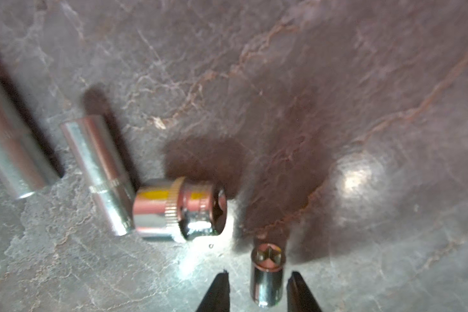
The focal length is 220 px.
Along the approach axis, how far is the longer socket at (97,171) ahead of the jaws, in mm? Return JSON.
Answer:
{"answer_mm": 13}
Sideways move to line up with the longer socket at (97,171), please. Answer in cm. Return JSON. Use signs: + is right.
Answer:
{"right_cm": -6}
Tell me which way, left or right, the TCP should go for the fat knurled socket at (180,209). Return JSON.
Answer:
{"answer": "left"}
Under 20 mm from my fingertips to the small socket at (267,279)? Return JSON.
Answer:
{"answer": true}
